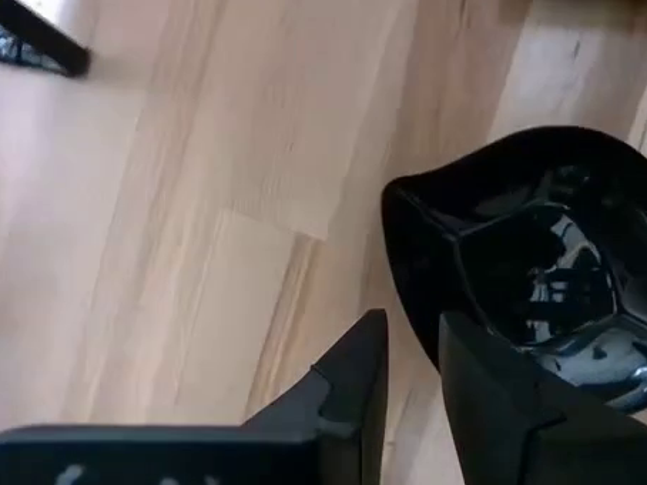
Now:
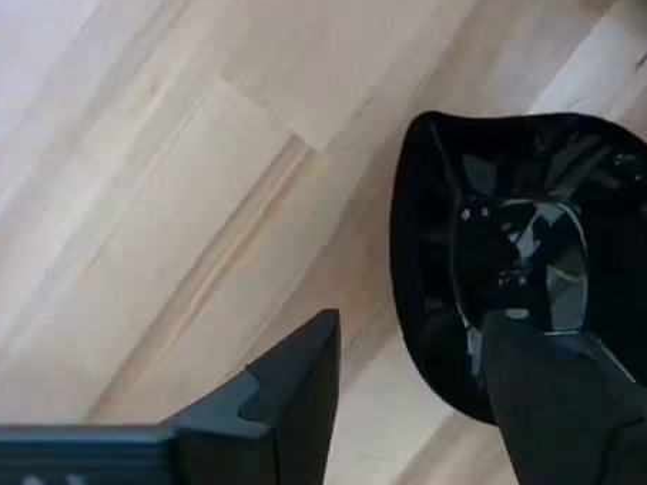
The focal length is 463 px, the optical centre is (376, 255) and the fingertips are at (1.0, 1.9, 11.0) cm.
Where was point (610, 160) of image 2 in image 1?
[558, 174]
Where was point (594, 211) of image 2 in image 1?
[578, 207]
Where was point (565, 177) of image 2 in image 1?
[535, 191]
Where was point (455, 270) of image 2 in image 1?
[476, 300]
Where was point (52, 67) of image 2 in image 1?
[101, 253]
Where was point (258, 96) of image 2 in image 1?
[259, 213]
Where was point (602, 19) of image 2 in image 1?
[523, 29]
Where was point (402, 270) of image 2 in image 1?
[422, 323]
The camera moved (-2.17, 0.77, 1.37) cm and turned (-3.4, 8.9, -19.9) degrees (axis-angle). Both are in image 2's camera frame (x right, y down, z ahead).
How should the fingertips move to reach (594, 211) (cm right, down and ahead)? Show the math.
Same point in image 1: (578, 207)
Lens distortion: small
Corrected for the turn = (578, 207) rotated by (3.4, -8.9, 19.9) degrees = (508, 239)
Shift in x = 508 - 594 = -86 px
Pixels from centre = 508 - 376 = 132 px
Depth = (focal length * move right - pixels from centre * move ahead) / shift = (463 * (-2.17) - 132 * 1.37) / (-86) = (-1004.71 - 180.84) / (-86) = -1185.55 / (-86) = 13.8 cm
Right of the camera = (x - centre x) * depth / focal length = (594 - 376) * 13.8 / 463 = 6.5 cm
Down from the camera = (y - centre y) * depth / focal length = (211 - 255) * 13.8 / 463 = -1.3 cm
Offset = (right, down, depth) - fingertips = (6.5, -1.3, 13.8) - (1.0, 1.9, 11.0) = (5.5, -3.2, 2.8) cm
Would the fingertips close on that exact spot? no
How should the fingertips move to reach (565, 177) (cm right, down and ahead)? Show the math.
Same point in image 1: (535, 191)
Lens distortion: small
Corrected for the turn = (535, 191) rotated by (3.4, -8.9, 19.9) degrees = (476, 211)
Shift in x = 476 - 565 = -89 px
Pixels from centre = 476 - 376 = 100 px
Depth = (focal length * move right - pixels from centre * move ahead) / shift = (463 * (-2.17) - 100 * 1.37) / (-89) = (-1004.71 - 137) / (-89) = -1141.71 / (-89) = 12.8 cm
Right of the camera = (x - centre x) * depth / focal length = (565 - 376) * 12.8 / 463 = 5.2 cm
Down from the camera = (y - centre y) * depth / focal length = (177 - 255) * 12.8 / 463 = -2.2 cm
Offset = (right, down, depth) - fingertips = (5.2, -2.2, 12.8) - (1.0, 1.9, 11.0) = (4.2, -4.1, 1.8) cm
Would the fingertips close on that exact spot? no
